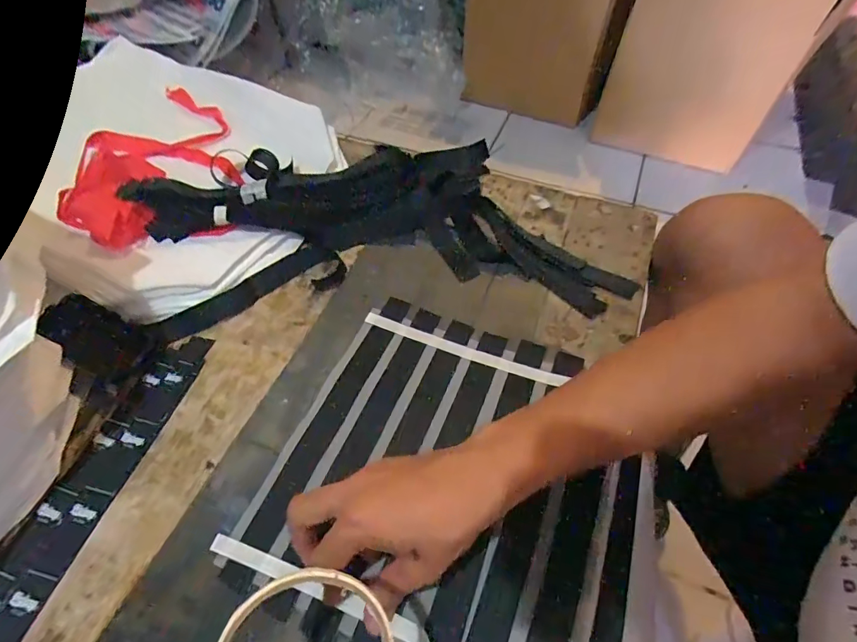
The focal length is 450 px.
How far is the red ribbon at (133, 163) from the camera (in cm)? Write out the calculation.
Endpoints: (60, 221), (227, 121)
Actual span: about 23.9 cm
Span in pixels = sqrt((227 - 60)^2 + (221 - 121)^2) = 195 px
Distance = focal length * actual span / span in pixels = 450 * 23.9 / 195 = 55.2 cm
